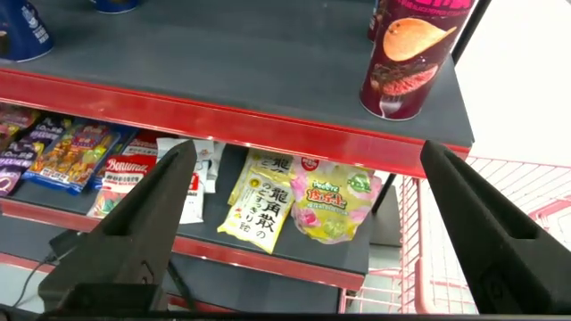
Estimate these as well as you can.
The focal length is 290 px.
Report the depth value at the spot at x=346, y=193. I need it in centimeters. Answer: 54.5 centimeters
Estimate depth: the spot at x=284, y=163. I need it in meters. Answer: 0.756 meters
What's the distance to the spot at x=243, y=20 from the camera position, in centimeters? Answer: 42.6 centimeters
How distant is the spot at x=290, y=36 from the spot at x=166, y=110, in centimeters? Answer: 19.8 centimeters
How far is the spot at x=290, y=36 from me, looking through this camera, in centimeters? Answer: 40.0 centimeters
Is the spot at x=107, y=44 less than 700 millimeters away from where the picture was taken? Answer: yes
